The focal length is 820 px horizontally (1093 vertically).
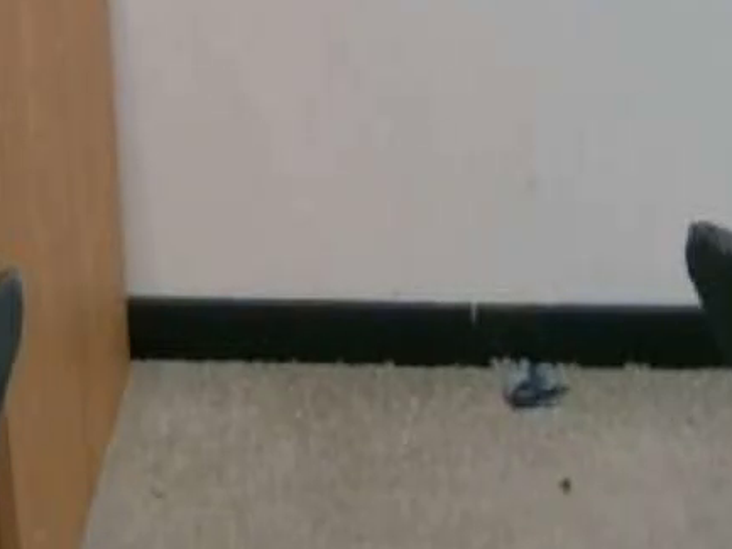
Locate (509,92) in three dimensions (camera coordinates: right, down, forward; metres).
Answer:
(0.136, -0.132, 0.809)

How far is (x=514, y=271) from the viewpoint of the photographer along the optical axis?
873 mm

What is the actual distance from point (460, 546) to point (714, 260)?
60.7cm

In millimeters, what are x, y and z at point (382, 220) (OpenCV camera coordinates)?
(15, -41, 843)

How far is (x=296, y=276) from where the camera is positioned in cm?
85.5

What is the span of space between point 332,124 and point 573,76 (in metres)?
0.235

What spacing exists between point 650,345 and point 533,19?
0.299 meters

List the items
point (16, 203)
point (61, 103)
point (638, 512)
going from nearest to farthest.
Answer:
point (16, 203) → point (61, 103) → point (638, 512)

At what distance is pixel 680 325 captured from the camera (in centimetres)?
90.2

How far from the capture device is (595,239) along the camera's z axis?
86.6 centimetres

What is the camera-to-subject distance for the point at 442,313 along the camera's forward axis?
2.879 ft

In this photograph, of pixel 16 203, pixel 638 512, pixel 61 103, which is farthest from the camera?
pixel 638 512

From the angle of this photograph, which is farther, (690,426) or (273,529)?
(690,426)

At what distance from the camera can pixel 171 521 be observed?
69.2 centimetres

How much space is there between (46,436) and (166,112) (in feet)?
0.987

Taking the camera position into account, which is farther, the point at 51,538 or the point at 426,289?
the point at 426,289

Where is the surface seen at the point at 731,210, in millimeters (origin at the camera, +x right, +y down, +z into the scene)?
(363, -49, 862)

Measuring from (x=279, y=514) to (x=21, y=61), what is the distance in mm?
359

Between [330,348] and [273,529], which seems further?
[330,348]

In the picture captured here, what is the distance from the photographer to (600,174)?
0.844m

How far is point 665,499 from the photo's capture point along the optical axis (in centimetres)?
76.9

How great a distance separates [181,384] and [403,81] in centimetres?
31.6

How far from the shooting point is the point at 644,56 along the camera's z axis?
2.652 feet
